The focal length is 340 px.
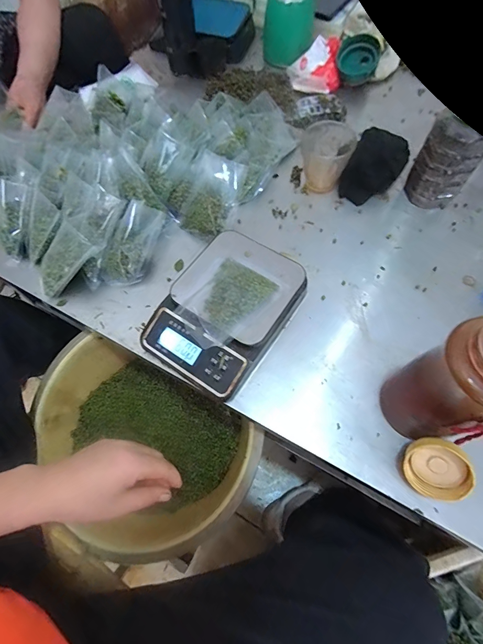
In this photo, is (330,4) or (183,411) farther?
(330,4)

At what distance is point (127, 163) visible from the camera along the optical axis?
19.71 inches

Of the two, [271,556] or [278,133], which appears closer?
[271,556]

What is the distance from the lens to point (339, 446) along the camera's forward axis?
0.41 meters

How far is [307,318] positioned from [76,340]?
383 mm

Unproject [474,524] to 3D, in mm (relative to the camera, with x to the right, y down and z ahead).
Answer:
(257, 223, 369)

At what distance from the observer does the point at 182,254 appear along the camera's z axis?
550mm

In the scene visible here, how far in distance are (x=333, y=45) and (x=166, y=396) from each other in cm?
78.1

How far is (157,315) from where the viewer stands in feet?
1.51

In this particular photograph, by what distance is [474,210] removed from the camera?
56.0 centimetres

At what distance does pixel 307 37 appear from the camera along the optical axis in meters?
0.71

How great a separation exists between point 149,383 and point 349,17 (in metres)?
0.91

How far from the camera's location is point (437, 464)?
37.6cm

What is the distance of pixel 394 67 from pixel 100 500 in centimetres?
96.4

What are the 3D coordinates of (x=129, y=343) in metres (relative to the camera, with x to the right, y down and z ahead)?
(-0.159, 0.031, 0.476)

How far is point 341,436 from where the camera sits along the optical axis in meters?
0.42

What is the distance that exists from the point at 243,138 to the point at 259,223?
0.14 meters

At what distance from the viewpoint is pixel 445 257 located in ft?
1.73

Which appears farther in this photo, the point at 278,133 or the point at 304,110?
the point at 304,110

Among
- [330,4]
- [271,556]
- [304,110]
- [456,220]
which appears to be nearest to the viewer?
[271,556]

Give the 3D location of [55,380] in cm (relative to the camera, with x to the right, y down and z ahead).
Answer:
(-30.9, 9.7, 55.9)

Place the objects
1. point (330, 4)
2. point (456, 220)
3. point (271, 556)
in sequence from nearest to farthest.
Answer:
1. point (271, 556)
2. point (456, 220)
3. point (330, 4)

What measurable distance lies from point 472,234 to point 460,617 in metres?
0.58
